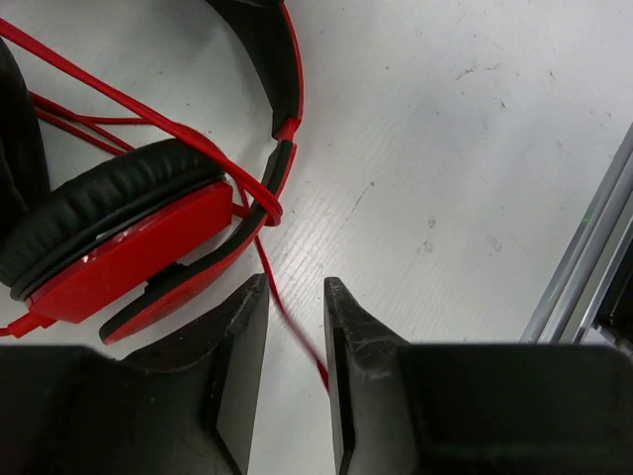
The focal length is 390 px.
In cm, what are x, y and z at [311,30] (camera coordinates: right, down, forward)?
(0.1, -12.2, 22.4)

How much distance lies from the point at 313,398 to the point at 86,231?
0.526 feet

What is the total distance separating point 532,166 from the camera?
27.4cm

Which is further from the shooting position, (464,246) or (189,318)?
(464,246)

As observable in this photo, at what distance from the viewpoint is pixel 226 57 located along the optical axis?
210 millimetres

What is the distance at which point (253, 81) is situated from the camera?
0.703ft

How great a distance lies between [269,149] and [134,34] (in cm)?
8.9

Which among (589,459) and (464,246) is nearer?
(589,459)

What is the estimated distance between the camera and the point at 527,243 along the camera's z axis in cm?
27.3

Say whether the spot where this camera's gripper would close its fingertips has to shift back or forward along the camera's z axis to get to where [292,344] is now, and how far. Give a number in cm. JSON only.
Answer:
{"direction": "forward", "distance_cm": 7.2}

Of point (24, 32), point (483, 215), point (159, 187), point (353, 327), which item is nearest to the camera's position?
point (353, 327)

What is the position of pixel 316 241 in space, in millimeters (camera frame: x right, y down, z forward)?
(5, 0, 226)

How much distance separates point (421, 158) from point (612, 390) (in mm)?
228

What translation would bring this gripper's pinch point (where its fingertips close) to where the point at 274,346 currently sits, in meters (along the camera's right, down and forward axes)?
(-0.014, 0.043, 0.069)

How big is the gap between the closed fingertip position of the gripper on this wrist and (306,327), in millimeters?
82

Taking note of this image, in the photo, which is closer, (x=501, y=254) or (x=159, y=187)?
(x=159, y=187)

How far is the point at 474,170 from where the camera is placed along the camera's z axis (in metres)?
0.259

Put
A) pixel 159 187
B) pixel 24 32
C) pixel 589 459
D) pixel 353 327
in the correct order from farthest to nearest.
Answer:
1. pixel 24 32
2. pixel 159 187
3. pixel 353 327
4. pixel 589 459

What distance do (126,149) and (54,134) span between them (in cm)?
3.2

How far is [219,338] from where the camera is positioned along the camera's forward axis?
3.36 inches

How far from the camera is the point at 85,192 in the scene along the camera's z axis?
117mm

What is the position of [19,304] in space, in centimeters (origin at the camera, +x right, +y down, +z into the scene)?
(-13.7, 3.0, 18.1)

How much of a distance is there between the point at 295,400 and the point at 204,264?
113 mm

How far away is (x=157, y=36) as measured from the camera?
0.653ft

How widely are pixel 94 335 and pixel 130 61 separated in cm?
13.9

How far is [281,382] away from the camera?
220 millimetres

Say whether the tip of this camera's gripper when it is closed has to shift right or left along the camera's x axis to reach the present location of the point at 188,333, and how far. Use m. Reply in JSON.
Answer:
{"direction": "left", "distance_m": 0.022}
